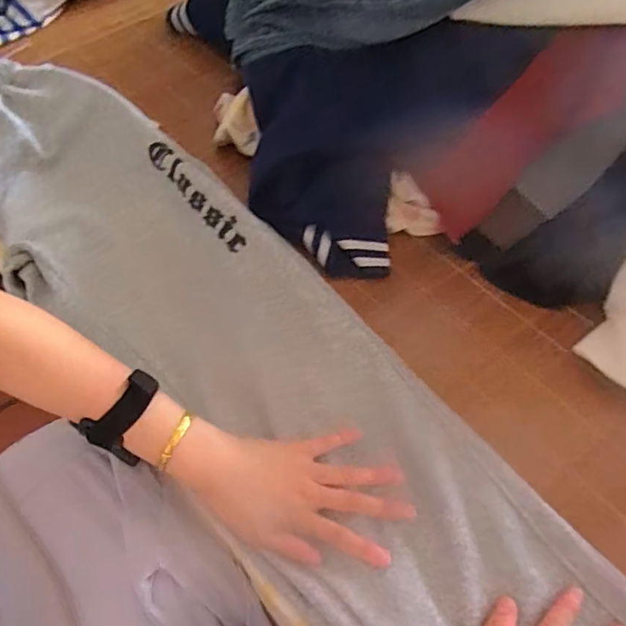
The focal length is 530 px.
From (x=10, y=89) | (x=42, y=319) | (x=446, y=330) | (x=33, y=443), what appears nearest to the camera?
(x=42, y=319)

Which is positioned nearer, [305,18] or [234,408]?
[234,408]

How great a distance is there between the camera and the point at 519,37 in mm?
544

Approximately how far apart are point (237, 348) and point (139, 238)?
0.594 ft

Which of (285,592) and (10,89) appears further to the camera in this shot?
(10,89)

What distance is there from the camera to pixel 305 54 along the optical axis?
0.612m

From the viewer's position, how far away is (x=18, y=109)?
65.3 cm

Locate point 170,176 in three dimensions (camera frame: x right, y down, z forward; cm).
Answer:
(-16.4, -14.9, 60.8)

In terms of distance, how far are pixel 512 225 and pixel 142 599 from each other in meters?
0.512

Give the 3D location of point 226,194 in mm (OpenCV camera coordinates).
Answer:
(-98, -125, 592)

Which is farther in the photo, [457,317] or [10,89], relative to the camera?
[10,89]

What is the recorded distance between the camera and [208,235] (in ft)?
1.943

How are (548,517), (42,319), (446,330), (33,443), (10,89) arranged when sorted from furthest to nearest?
(10,89) → (446,330) → (33,443) → (548,517) → (42,319)

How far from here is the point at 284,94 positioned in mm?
629

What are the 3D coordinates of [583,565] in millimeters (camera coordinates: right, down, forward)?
(207, 198, 413)

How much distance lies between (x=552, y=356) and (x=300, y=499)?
298 mm

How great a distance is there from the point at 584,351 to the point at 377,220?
10.17 inches

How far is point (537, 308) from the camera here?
0.594 metres

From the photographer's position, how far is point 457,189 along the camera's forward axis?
24.69 inches

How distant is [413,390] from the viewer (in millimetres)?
494

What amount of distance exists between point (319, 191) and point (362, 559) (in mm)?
376

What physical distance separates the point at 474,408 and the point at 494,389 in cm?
2.9

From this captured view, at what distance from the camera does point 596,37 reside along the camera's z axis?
52.9 cm
